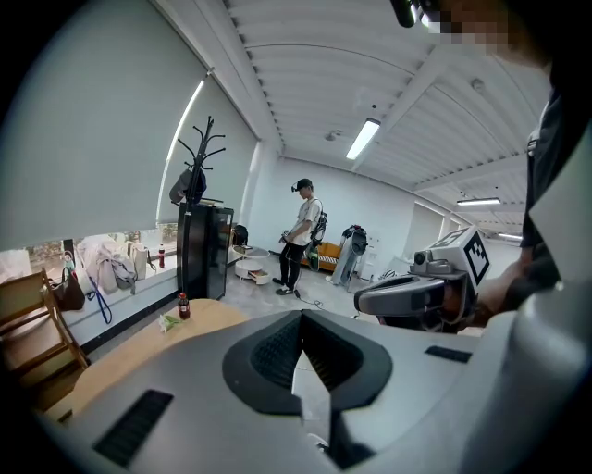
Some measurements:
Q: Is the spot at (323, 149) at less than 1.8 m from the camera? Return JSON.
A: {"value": false}
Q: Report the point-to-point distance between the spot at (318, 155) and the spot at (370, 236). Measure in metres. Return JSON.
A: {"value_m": 2.49}
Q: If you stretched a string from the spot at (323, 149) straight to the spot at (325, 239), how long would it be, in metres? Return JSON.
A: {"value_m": 2.23}
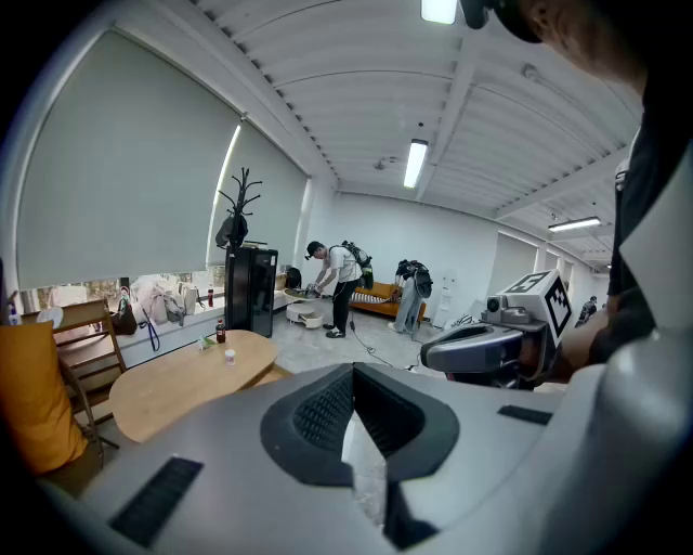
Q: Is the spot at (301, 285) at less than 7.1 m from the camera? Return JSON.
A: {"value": true}
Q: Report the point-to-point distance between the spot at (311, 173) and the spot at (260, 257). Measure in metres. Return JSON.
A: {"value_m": 2.30}
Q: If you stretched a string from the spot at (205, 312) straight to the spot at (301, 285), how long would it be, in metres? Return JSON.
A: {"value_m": 1.89}
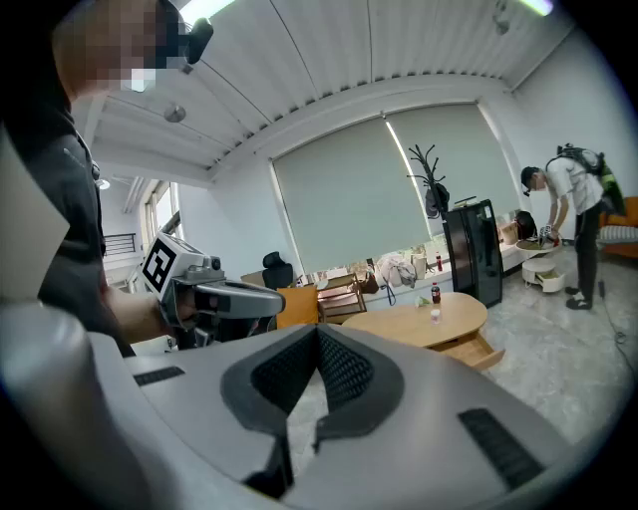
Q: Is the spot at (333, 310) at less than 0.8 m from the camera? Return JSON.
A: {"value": false}
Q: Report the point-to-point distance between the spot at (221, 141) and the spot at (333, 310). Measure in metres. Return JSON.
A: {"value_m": 2.84}
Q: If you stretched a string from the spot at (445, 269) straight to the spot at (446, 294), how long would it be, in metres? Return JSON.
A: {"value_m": 0.80}
